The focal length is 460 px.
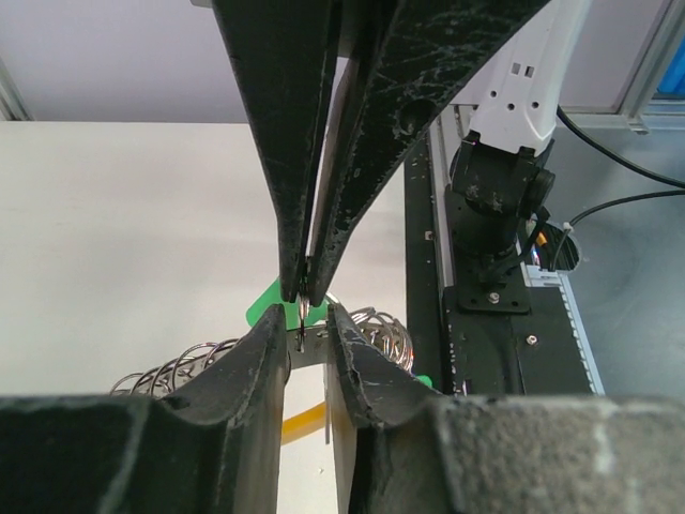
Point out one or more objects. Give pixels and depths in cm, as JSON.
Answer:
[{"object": "flat metal key blade", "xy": [308, 345], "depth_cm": 15.4}]

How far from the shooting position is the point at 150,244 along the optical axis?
21.45 inches

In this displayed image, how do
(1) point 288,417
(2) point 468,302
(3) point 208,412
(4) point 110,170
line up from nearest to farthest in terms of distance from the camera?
(3) point 208,412 < (1) point 288,417 < (2) point 468,302 < (4) point 110,170

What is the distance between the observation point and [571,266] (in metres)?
0.511

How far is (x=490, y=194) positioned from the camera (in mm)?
431

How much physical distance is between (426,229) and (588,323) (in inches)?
7.75

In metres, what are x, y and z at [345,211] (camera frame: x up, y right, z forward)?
(0.012, 0.000, 0.120)

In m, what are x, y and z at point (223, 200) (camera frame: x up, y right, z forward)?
(0.074, -0.158, 0.601)

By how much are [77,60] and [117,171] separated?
237mm

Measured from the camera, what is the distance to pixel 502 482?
1.22 inches

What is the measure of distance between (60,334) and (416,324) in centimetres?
36.7

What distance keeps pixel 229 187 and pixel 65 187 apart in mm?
237

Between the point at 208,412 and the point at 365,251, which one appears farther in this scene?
the point at 365,251

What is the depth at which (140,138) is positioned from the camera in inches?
27.84

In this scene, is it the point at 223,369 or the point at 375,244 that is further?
the point at 375,244

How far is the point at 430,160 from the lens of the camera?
25.80 inches

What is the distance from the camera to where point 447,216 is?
54.8 centimetres

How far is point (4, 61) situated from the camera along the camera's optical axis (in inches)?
28.72
